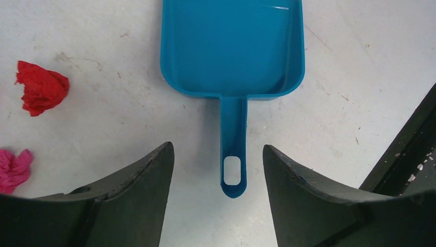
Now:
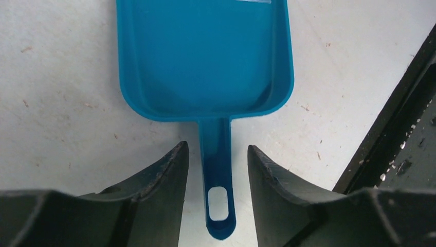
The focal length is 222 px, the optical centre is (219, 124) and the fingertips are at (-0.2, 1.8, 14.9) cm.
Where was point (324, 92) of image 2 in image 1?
[363, 85]
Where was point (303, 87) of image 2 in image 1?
[344, 80]
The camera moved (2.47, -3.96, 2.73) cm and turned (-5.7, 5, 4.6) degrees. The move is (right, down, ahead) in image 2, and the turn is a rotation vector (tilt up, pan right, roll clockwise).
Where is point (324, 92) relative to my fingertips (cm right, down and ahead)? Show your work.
Same point in image 1: (363, 85)
Lens distortion: small
With the camera's turn undone = (363, 85) rotated by (5.7, -5, -4.6) degrees = (336, 54)
Disparity in y = 54 - 92 = -38 px
Pixels from centre = 54 - 124 = -70 px
Depth = (focal length * move down - pixels from centre * move ahead) / disparity = (222 * (-3.96) - (-70) * 2.73) / (-38) = (-879.12 - (-191.1)) / (-38) = -688.02 / (-38) = 18.1 cm
Right of the camera = (x - centre x) * depth / focal length = (324 - 219) * 18.1 / 222 = 8.6 cm
Down from the camera = (y - centre y) * depth / focal length = (92 - 124) * 18.1 / 222 = -2.6 cm
From the fingertips = (right, down, depth) - fingertips = (8.6, -2.6, 18.1) - (-0.2, 1.8, 14.9) = (8.8, -4.4, 3.2) cm
Would closing now pinch that exact spot? no
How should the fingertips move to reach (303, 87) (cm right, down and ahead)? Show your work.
Same point in image 1: (344, 80)
Lens distortion: small
With the camera's turn undone = (344, 80) rotated by (5.7, -5, -4.6) degrees = (318, 50)
Disparity in y = 50 - 87 = -37 px
Pixels from centre = 50 - 124 = -74 px
Depth = (focal length * move down - pixels from centre * move ahead) / disparity = (222 * (-3.96) - (-74) * 2.73) / (-37) = (-879.12 - (-202.02)) / (-37) = -677.1 / (-37) = 18.3 cm
Right of the camera = (x - centre x) * depth / focal length = (303 - 219) * 18.3 / 222 = 6.9 cm
Down from the camera = (y - centre y) * depth / focal length = (87 - 124) * 18.3 / 222 = -3.1 cm
From the fingertips = (right, down, depth) - fingertips = (6.9, -3.1, 18.3) - (-0.2, 1.8, 14.9) = (7.1, -4.9, 3.4) cm
Would closing now pinch that exact spot? no
